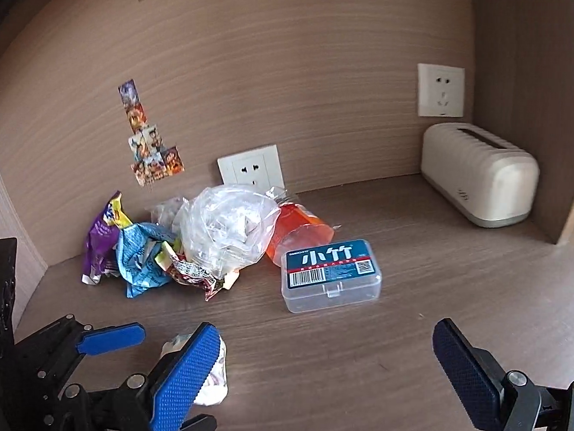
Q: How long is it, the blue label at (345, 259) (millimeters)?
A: 74 mm
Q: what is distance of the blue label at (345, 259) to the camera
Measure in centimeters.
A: 23.0 cm
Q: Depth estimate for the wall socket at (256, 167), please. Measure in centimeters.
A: 35.1 cm
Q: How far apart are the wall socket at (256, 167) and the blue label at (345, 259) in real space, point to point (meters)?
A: 0.207 m
